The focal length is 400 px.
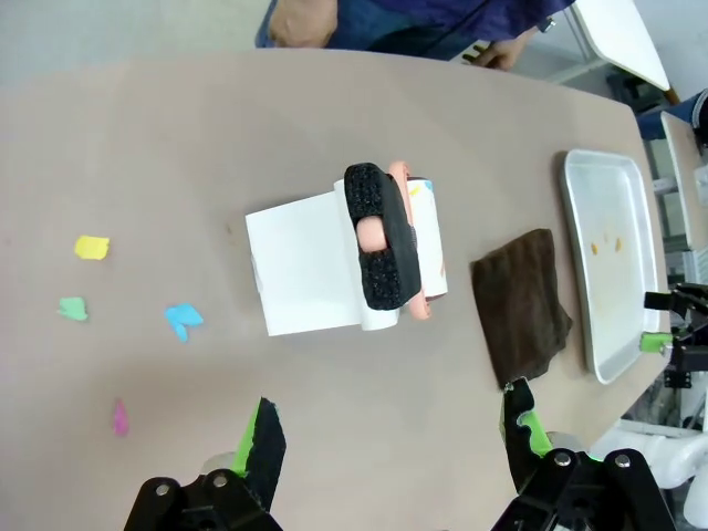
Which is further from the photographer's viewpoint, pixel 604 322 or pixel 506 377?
pixel 604 322

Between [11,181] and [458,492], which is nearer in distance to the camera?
[11,181]

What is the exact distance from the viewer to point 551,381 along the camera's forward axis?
1.608 ft

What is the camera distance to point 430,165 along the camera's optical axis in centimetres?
41.6

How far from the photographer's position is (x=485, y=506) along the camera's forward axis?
0.428m

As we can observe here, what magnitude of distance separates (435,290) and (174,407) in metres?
0.238

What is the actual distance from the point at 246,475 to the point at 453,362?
0.350 m

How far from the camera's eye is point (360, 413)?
0.360 metres

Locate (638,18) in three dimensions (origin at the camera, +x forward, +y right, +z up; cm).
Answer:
(95.7, 101.7, 90.6)

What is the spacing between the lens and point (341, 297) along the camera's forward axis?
29.6cm

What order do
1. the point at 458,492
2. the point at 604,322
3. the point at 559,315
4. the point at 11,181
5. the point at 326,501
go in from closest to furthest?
the point at 11,181, the point at 326,501, the point at 458,492, the point at 559,315, the point at 604,322

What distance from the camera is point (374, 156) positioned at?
385 mm

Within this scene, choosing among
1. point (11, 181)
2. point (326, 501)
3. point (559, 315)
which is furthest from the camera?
point (559, 315)

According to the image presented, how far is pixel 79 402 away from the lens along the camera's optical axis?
25.3 centimetres

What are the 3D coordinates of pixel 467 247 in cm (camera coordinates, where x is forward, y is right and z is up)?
(43.1, 12.5, 2.7)

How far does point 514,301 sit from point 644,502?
39.8cm

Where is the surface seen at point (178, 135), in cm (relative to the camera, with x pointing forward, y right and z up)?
(30.2, -14.7, 11.4)

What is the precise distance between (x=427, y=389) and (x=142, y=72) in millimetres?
409

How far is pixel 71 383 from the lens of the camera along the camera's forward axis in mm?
251

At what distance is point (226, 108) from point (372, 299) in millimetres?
227

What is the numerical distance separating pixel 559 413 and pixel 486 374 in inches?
6.98

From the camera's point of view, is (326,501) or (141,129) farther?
(326,501)

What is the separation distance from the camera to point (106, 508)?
0.250 meters
